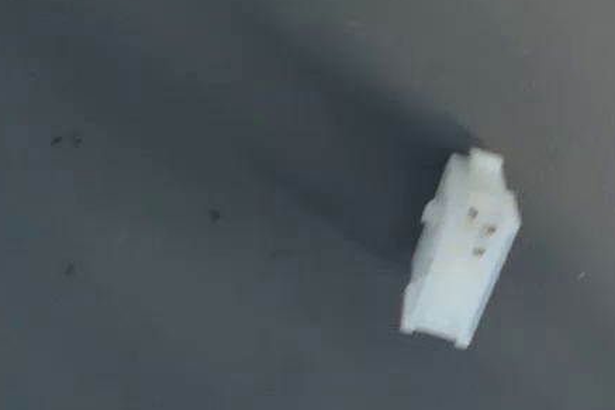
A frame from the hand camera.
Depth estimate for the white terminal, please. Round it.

6in.

